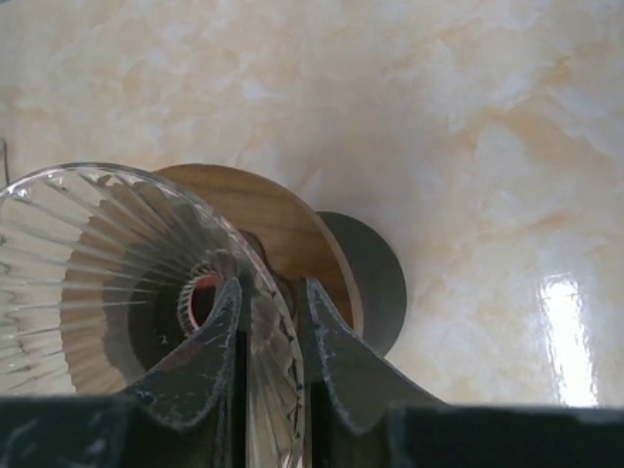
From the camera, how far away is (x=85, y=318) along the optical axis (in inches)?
7.08

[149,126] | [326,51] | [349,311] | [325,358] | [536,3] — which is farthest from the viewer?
[149,126]

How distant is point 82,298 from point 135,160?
16.5cm

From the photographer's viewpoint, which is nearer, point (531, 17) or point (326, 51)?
point (531, 17)

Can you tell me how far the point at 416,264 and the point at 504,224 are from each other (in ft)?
0.154

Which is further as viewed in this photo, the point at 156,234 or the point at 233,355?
the point at 156,234

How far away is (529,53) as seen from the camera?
10.47 inches

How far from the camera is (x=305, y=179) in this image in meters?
0.299

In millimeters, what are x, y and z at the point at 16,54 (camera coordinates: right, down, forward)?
(-191, -116, 346)

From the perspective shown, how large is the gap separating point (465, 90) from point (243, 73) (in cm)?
12.0

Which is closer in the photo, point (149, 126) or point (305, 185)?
point (305, 185)

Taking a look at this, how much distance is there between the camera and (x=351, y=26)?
288mm

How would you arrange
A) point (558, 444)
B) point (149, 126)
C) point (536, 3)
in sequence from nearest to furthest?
point (558, 444) → point (536, 3) → point (149, 126)

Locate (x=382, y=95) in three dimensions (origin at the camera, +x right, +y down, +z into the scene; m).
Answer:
(0.036, -0.071, 0.286)

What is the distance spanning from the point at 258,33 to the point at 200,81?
4.3 centimetres

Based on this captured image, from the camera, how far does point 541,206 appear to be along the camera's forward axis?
0.882 ft

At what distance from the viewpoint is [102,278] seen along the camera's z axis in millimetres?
180

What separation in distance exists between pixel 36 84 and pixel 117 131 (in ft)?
0.223

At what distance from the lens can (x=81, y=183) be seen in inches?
6.09

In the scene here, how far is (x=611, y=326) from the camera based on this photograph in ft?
0.864

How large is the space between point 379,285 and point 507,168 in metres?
0.085

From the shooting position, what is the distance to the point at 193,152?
316mm

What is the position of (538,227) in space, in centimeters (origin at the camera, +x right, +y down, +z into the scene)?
(10.8, -0.3, 26.9)
